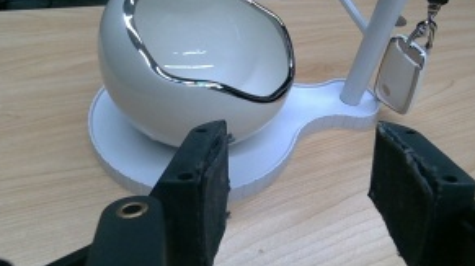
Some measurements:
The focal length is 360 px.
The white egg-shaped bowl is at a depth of 289 mm.
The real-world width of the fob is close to 36 mm.
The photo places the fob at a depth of 288 mm.
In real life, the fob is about 58 mm long.
